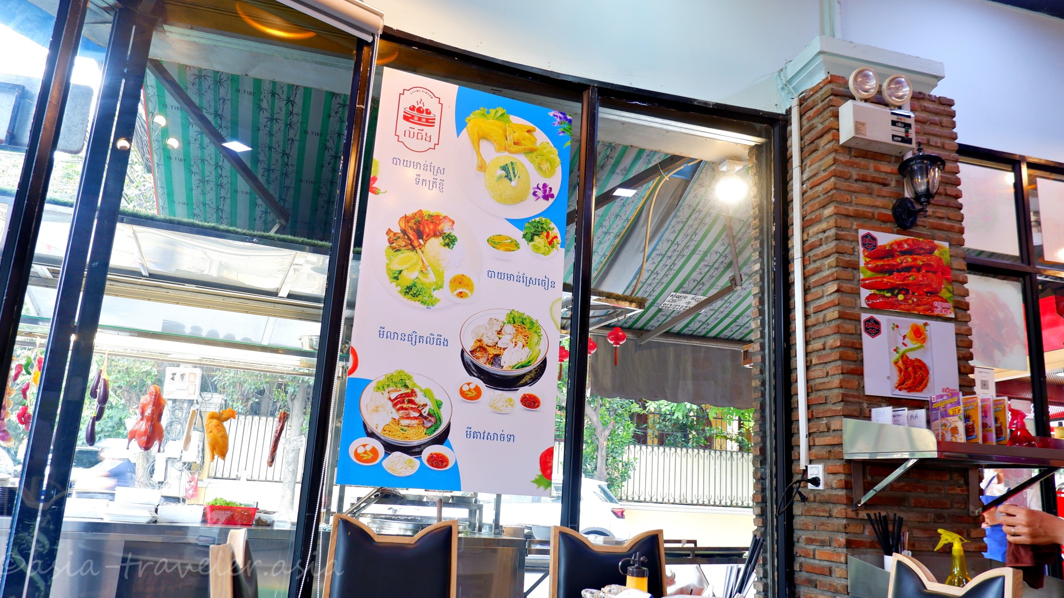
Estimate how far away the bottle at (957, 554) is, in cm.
248.2
